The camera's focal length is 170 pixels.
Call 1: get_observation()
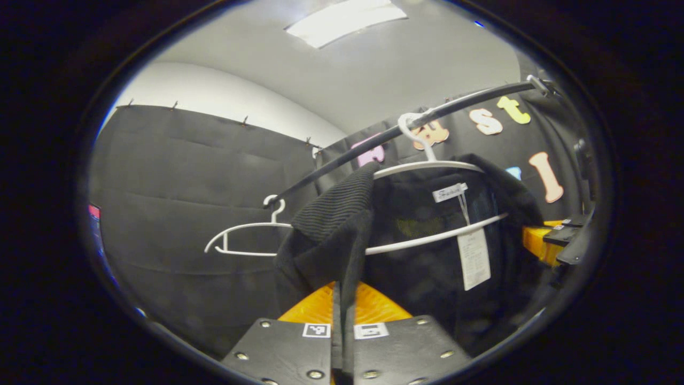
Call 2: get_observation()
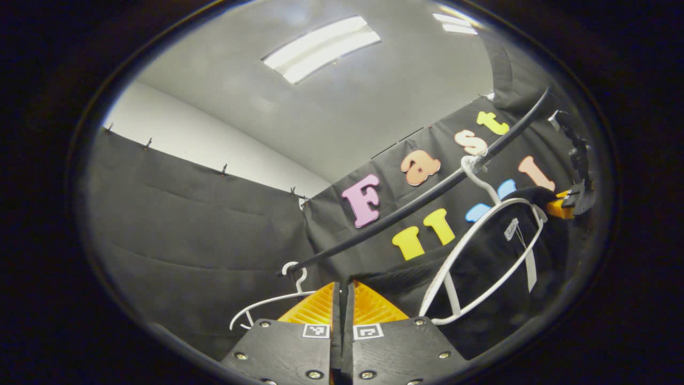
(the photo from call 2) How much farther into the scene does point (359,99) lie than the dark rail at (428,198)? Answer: approx. 151.4 cm
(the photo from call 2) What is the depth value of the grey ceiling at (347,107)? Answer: approx. 182.1 cm
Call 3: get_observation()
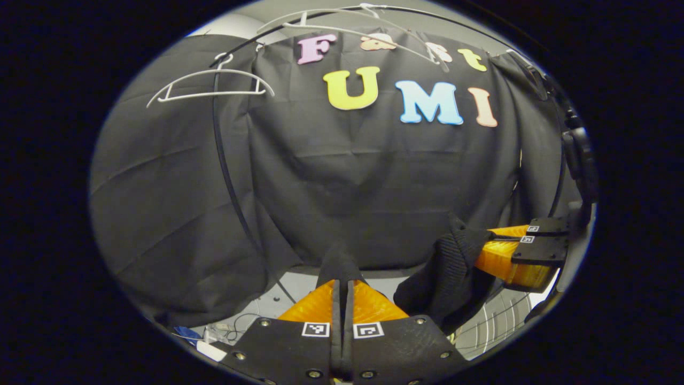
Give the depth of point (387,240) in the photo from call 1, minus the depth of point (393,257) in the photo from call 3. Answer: -87.1 cm
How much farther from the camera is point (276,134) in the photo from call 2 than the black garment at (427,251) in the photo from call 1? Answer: 174.6 cm
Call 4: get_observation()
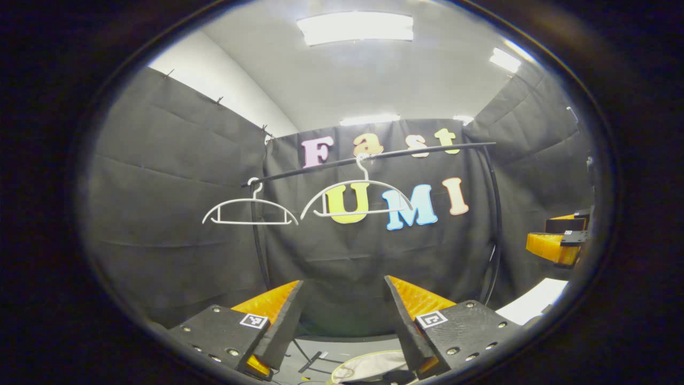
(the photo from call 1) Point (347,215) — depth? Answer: approx. 14.2 cm
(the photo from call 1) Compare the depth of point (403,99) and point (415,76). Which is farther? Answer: point (403,99)
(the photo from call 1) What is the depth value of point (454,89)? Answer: approx. 152.6 cm
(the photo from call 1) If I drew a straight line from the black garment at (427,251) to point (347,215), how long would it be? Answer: approx. 11.5 cm
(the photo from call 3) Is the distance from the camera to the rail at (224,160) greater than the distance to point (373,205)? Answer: no
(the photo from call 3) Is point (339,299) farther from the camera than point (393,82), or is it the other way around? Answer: point (393,82)
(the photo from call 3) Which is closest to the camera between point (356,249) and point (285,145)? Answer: point (285,145)
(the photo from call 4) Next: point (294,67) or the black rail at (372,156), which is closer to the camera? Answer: the black rail at (372,156)
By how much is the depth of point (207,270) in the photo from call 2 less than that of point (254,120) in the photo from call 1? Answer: 74.6 cm
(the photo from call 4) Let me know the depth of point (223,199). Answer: approx. 92.6 cm
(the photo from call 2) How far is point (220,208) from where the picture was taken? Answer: approx. 78.7 cm
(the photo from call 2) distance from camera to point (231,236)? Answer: approx. 73.8 cm
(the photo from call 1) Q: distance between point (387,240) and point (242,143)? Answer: approx. 115.6 cm
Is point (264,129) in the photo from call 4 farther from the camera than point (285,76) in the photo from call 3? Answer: yes
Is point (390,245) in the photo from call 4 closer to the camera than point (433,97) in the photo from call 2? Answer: yes
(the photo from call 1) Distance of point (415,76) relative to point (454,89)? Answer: approx. 64.8 cm
